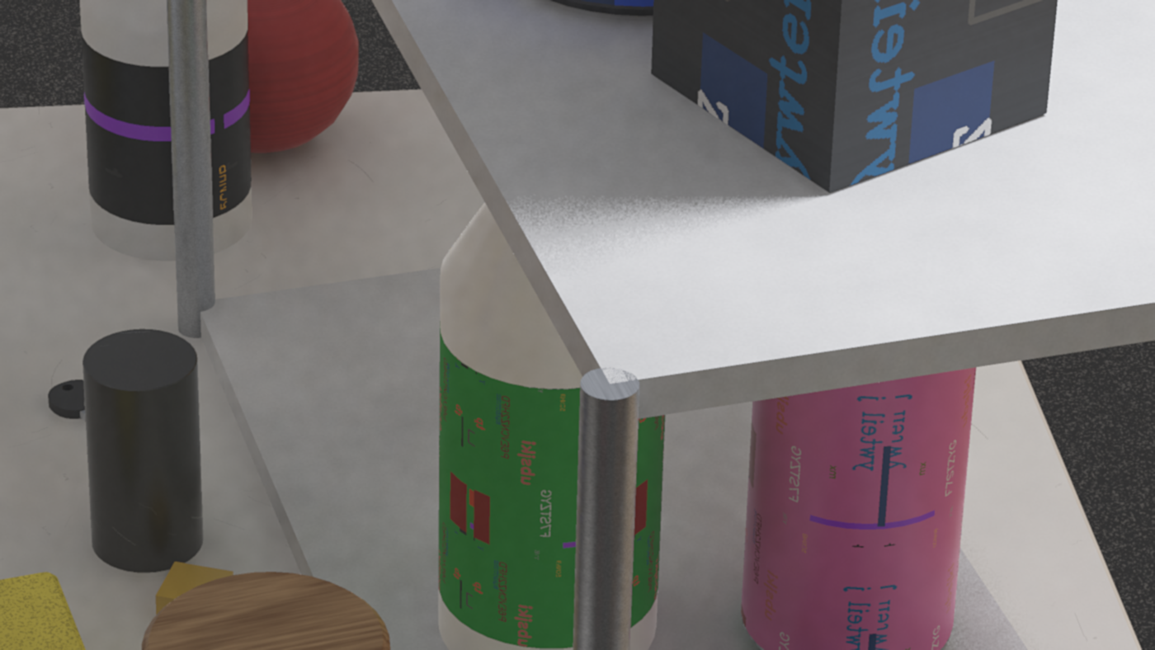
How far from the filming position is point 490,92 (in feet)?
3.354

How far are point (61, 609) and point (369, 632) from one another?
174 millimetres

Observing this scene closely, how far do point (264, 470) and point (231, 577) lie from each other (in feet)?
0.759

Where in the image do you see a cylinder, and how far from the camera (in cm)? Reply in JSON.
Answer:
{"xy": [143, 449], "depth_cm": 127.0}

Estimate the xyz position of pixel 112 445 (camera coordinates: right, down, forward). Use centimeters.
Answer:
(-14.6, 3.8, 127.1)

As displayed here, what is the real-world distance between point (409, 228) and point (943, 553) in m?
0.328

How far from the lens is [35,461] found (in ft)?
4.423

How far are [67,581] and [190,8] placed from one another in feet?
0.649

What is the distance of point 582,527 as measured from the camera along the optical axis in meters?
0.926

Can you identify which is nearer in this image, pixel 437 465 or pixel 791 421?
pixel 791 421

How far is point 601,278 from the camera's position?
0.948 m

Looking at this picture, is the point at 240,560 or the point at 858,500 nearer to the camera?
the point at 858,500

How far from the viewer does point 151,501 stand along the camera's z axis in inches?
50.45

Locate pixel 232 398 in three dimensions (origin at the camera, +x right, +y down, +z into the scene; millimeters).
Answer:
(-117, 25, 1373)

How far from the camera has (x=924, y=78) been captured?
98.4 centimetres

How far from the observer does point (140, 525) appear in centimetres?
128.6

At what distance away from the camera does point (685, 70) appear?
1.017 metres

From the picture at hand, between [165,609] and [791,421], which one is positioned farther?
[791,421]
